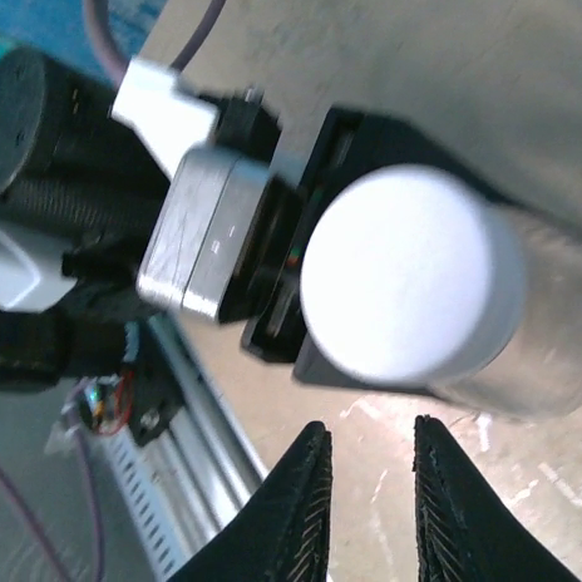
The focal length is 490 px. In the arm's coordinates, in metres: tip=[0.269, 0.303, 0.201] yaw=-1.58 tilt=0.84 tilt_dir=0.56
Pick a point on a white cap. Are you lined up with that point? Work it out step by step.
White cap: pixel (413, 274)
Spot straight below the gripper: (490, 419)
Offset right in the picture ≈ 0.015 m, after correcting for the viewing angle (in raw pixels, the point is left of the landing spot)
Offset up in the picture ≈ 0.030 m
Picture right, in the arm's axes = (cos(yaw), sin(yaw)) = (cos(-1.58), sin(-1.58)) = (-0.009, -1.000)
Picture up, in the arm's axes = (-sin(yaw), cos(yaw)) = (1.000, -0.009)
Move = offset right × picture right + offset up × picture up = 0.015 × (-0.009, -1.000) + 0.030 × (1.000, -0.009) = (0.030, -0.015) m
Goal = tip + move = (0.269, 0.303) + (0.030, -0.015) = (0.299, 0.288) m
Length of the move = √(0.030² + (-0.015)²) = 0.034 m
Lined up (within 0.02 m)? 0.034 ≥ 0.02, so no
